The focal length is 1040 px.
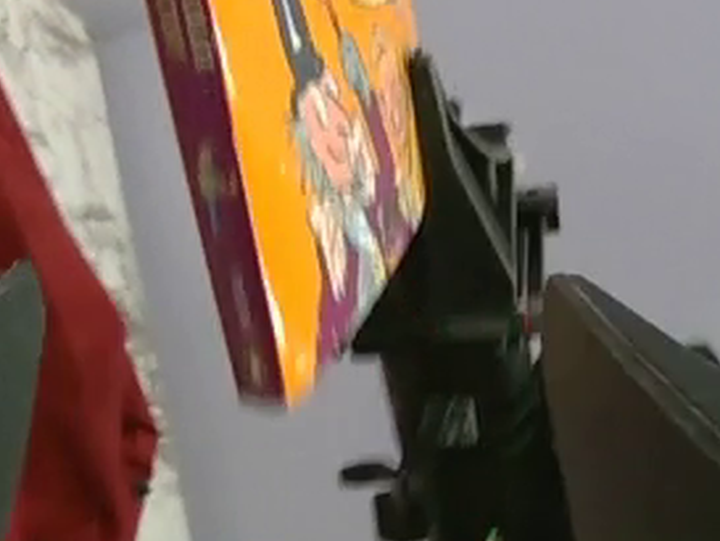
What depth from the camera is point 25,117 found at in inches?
30.57

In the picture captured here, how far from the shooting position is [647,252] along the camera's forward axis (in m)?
0.923

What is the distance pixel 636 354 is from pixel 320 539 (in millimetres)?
830

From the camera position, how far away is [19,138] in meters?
0.589

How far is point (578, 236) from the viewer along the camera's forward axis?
935 mm

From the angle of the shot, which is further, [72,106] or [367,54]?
[72,106]

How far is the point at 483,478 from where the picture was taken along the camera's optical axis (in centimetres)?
37.5

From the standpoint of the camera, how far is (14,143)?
22.89 inches

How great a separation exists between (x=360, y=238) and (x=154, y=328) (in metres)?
0.761

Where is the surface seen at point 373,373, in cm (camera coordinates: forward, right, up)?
(93.7, 1.1, -9.0)

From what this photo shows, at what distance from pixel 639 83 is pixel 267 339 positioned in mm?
839

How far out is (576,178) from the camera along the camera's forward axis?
37.41 inches

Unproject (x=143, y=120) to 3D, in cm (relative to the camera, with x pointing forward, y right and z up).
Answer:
(102.7, -21.8, 15.2)

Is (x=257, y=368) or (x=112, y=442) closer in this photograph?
(x=257, y=368)

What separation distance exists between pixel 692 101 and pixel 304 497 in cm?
49.8

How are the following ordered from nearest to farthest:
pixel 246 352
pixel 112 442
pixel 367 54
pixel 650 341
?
pixel 650 341, pixel 246 352, pixel 367 54, pixel 112 442

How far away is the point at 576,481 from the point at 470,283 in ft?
0.572

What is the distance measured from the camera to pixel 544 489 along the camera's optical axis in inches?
15.08

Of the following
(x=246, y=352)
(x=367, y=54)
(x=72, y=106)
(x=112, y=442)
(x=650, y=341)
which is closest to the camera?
(x=650, y=341)

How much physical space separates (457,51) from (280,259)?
846mm

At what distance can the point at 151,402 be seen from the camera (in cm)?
91.3

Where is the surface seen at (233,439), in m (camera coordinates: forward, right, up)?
(0.935, -0.113, -0.148)
